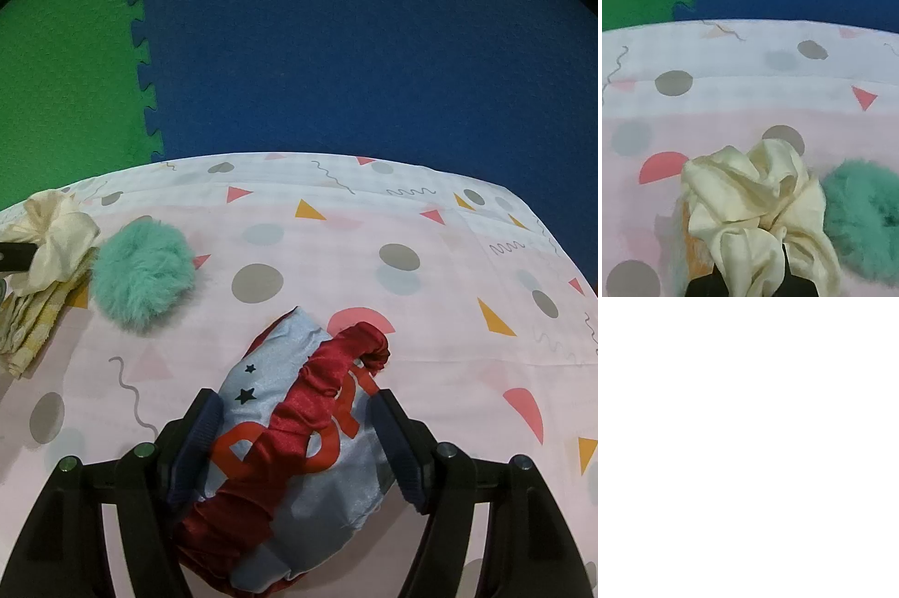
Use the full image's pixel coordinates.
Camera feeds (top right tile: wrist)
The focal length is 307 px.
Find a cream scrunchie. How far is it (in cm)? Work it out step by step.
Position in the image: (759, 210)
Edges: (705, 254), (825, 200)
Size in pixels = √((825 − 705)² + (254 − 200)²) = 132 px
Physical size ≈ 5.0 cm
Distance = focal length × physical size / size in pixels = 307 × 5.0 / 132 = 11.6 cm
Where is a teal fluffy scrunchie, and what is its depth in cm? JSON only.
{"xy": [886, 222], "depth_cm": 16.4}
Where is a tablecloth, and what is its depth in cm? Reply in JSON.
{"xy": [654, 76], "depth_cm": 24.0}
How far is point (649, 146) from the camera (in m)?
0.203
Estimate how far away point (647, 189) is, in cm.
18.6
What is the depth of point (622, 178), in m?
0.188
